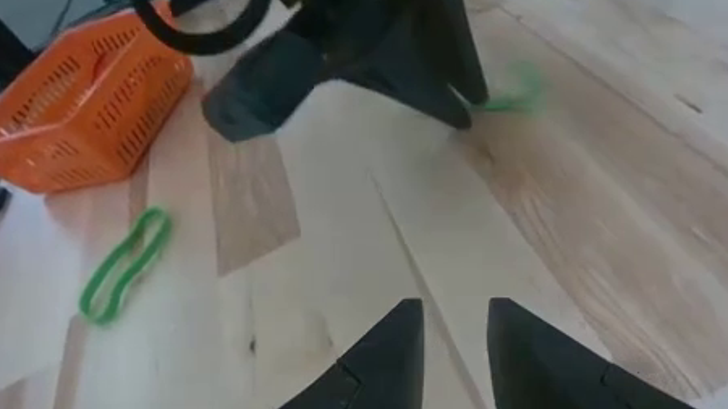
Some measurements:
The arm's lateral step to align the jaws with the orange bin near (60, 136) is 22cm left.
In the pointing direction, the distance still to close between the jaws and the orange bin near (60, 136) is 21cm.
